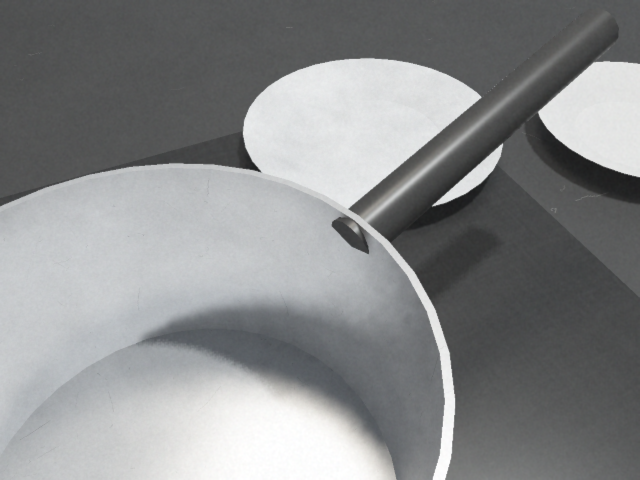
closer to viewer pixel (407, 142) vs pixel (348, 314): Pixel (348, 314).
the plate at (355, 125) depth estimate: 46.9 centimetres.
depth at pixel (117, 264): 29.1 centimetres.
